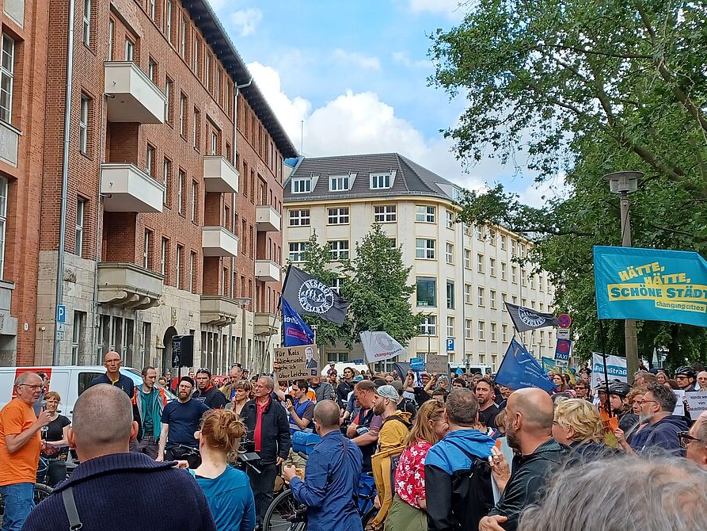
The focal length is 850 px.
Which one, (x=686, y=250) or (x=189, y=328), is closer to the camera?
(x=686, y=250)

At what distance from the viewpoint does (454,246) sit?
253ft

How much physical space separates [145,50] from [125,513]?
102 feet

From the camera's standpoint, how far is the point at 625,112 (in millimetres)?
19428

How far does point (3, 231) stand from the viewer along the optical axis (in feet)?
76.7

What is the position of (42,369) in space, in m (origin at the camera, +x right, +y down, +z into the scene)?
(-5.86, 1.96, 16.30)

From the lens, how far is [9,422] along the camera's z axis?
7.76 metres

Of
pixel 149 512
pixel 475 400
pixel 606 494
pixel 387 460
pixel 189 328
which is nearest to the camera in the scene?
pixel 606 494

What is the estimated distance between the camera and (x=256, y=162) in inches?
2011

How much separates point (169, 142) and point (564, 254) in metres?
18.0

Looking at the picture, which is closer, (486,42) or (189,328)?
(486,42)

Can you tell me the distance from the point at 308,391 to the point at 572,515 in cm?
1647

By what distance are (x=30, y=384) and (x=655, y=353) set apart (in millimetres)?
28398

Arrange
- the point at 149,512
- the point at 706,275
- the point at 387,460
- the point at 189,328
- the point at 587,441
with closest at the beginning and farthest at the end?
1. the point at 149,512
2. the point at 587,441
3. the point at 387,460
4. the point at 706,275
5. the point at 189,328

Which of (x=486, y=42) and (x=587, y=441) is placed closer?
(x=587, y=441)

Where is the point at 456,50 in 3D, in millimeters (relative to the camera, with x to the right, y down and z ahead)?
(2519, -5253, 20767)

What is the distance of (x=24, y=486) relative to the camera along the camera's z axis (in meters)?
7.76

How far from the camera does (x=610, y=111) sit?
2021 cm

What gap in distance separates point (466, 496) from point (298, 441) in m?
4.81

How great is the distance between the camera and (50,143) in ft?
82.1

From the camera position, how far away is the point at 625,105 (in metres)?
19.8

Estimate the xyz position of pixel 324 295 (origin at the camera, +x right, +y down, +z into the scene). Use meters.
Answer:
(-0.79, 0.81, 23.28)

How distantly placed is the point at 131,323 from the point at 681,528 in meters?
29.9
